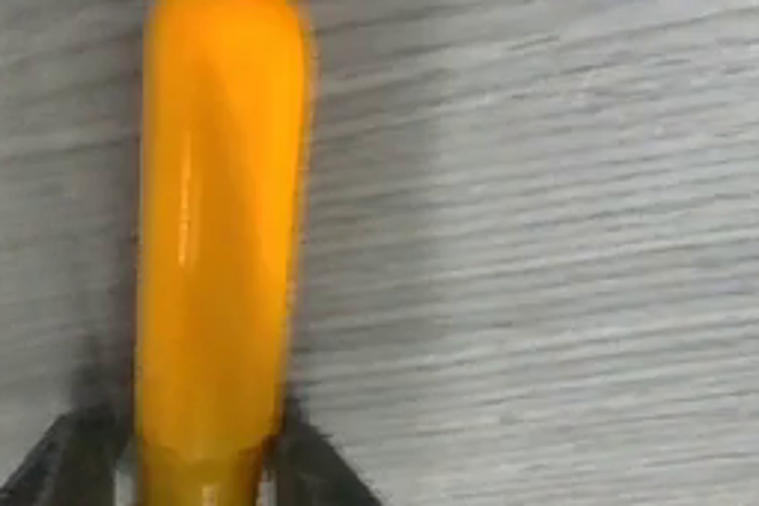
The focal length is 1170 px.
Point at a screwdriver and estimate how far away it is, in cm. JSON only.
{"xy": [230, 46], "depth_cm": 11.1}
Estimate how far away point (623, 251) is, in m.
0.136
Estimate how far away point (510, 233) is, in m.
0.135
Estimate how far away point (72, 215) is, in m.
0.134
